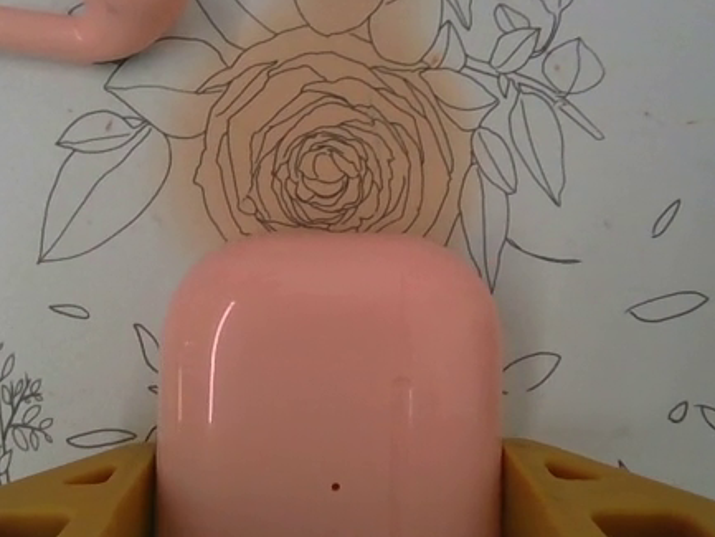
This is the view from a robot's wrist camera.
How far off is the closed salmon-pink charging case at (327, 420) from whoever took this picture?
Its depth is about 79 mm.

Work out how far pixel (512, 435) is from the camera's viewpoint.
It's roughly 102 mm from the lens.

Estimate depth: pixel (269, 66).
Around 97 mm.

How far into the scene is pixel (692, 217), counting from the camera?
Around 105 mm.

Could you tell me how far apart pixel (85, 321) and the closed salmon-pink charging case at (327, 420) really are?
Straight line: 41 mm.

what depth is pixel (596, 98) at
Roughly 103 mm from the viewpoint.

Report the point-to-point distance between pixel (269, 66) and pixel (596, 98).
About 52 mm apart.

